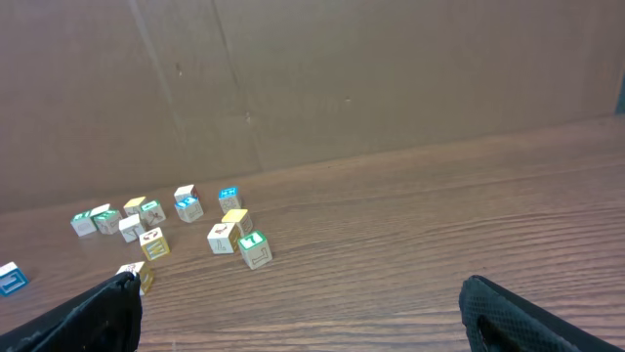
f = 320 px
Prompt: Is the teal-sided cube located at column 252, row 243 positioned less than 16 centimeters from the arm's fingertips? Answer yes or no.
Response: no

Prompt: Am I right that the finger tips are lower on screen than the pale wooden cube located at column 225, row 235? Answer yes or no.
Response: yes

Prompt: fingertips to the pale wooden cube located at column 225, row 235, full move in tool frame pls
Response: left: 11.3 centimeters, down: 17.3 centimeters, forward: 27.2 centimeters

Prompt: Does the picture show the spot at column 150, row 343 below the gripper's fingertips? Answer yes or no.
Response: yes

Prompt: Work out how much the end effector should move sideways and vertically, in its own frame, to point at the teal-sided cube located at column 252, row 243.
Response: left: 7.1 centimeters, down: 16.4 centimeters

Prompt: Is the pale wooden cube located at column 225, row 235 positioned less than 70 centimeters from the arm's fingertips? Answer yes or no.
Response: yes

